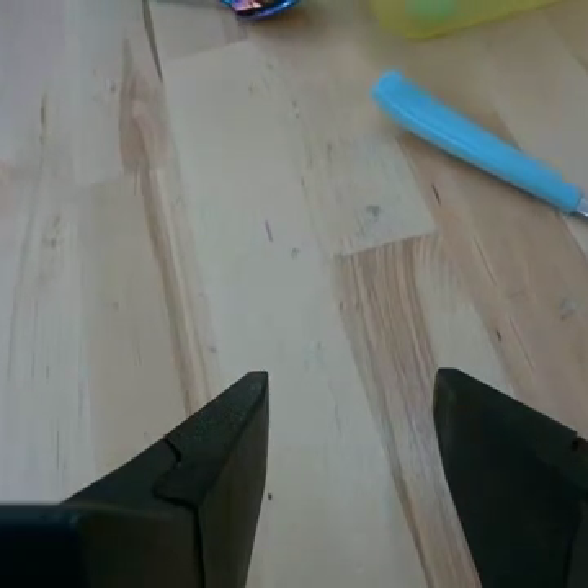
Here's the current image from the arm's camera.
Compute the displacement from the fingertips to the blue-handled spoon at (557, 183) in the end-effector frame. -> 8.0 cm to the right, 3.0 cm up, 9.5 cm forward.
